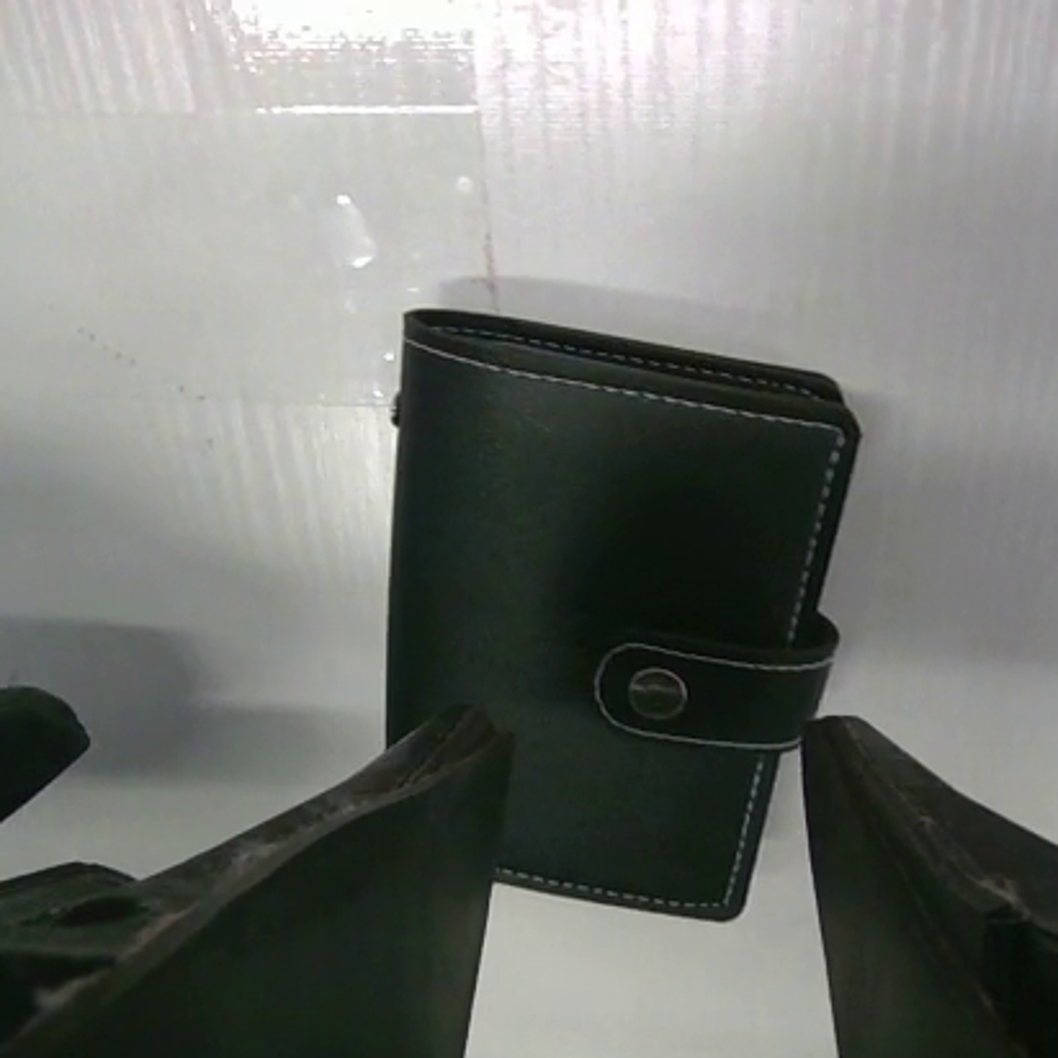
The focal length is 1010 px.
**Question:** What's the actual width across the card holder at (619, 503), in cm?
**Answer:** 7.9

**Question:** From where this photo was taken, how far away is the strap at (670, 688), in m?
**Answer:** 0.178

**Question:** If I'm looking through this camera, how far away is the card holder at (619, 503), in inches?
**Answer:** 6.5

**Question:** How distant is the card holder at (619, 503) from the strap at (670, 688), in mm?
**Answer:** 34

